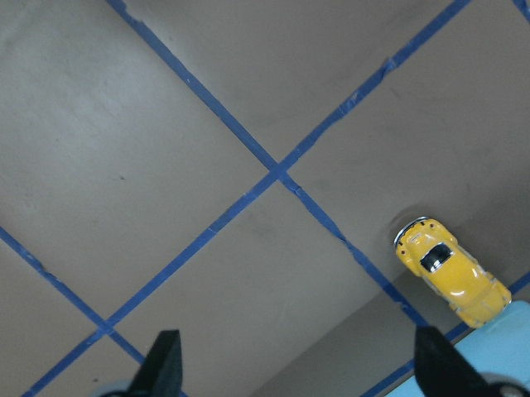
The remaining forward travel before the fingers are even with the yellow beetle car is 17.2 cm.
